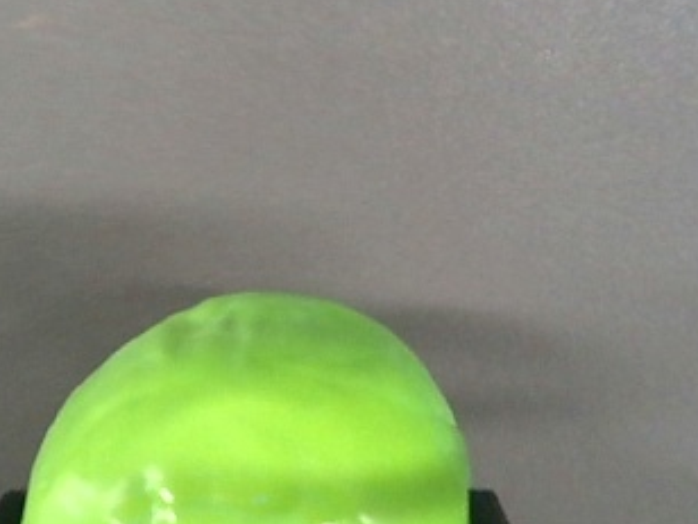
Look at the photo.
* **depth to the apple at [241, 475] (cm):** 12.3
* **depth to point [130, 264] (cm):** 21.2
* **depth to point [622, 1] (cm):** 20.5
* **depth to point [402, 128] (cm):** 20.9
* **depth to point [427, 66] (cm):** 20.6
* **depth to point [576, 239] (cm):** 21.6
